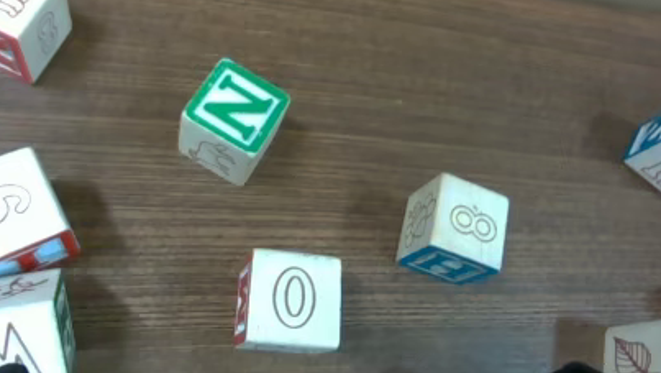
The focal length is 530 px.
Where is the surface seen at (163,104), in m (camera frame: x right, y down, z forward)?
(-0.071, -0.034, 0.221)

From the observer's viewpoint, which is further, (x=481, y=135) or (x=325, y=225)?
(x=481, y=135)

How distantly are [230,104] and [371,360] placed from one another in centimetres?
11.1

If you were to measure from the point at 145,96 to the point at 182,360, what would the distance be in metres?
0.109

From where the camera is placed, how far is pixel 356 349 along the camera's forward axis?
0.205m

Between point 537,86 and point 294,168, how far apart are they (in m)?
0.145

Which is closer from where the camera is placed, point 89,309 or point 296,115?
point 89,309

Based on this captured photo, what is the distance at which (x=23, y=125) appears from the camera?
200 millimetres

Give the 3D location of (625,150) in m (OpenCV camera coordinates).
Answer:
(0.155, -0.019, 0.290)

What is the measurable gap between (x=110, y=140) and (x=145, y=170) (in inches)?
0.73

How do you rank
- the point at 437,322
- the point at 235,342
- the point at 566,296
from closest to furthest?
1. the point at 235,342
2. the point at 437,322
3. the point at 566,296

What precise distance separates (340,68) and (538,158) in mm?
108

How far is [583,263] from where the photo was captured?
0.832 feet

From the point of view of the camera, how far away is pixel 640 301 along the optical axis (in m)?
0.255

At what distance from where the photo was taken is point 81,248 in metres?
0.189

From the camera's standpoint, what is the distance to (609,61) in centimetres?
31.4

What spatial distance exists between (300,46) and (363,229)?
0.304ft

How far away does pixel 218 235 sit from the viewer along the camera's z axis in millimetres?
206

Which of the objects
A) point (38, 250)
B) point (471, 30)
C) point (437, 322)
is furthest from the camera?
point (471, 30)

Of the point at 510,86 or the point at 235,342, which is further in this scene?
the point at 510,86

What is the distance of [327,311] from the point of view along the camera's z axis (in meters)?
0.177

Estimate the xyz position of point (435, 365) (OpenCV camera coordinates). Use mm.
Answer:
(41, 71, 213)

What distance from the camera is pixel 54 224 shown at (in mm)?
161
